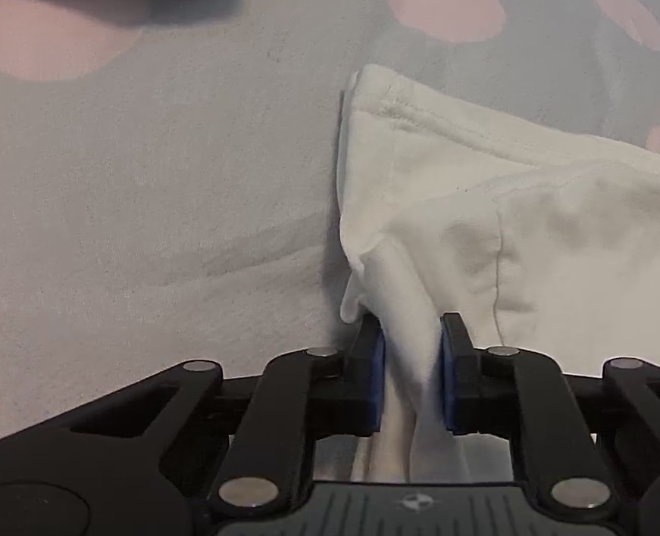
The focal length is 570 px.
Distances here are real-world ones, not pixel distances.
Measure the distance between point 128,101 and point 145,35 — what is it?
0.108 feet

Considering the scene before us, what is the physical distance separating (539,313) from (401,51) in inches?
5.28

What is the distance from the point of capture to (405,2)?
255 millimetres

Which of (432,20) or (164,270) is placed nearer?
(164,270)

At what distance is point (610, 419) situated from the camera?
0.285 feet

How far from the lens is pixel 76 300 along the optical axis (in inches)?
6.05

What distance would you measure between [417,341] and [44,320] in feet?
0.344

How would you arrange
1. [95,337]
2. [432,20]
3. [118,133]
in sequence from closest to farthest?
1. [95,337]
2. [118,133]
3. [432,20]

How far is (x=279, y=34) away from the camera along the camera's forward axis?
218 mm

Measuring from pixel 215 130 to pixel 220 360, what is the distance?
0.079m

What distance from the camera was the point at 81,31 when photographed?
187 mm

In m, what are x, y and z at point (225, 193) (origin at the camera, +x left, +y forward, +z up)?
(0.034, 0.181, 0.024)

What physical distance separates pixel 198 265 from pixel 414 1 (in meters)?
0.179

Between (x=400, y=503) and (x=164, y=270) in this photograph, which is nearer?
(x=400, y=503)

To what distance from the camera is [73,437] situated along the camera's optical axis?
72mm

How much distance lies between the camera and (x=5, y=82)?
169 mm

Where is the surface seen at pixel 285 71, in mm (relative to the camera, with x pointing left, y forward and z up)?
(19, 210, 75)

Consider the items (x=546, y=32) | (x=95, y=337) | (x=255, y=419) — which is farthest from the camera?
(x=546, y=32)

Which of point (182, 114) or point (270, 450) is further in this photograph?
point (182, 114)

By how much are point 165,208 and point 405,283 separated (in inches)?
3.08

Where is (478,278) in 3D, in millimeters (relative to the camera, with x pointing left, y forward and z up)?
(-46, 171, -4)

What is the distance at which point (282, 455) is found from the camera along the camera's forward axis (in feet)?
0.241

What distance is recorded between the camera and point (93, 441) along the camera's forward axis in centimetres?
7.3
